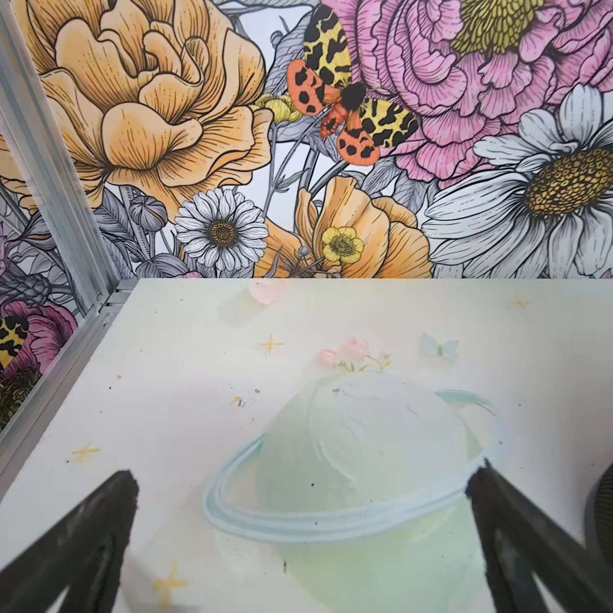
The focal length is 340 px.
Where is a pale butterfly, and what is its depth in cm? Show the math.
Location: (432, 348)
Endpoints: (420, 342), (456, 351)
Span in pixels = √((456 − 420)² + (351 − 342)²) = 37 px
Actual span ≈ 4.1 cm
Depth = focal length × actual span ÷ span in pixels = 340 × 4.1 ÷ 37 = 37.7 cm
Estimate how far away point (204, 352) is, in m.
0.40
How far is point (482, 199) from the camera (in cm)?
43.3
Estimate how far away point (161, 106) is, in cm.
37.4
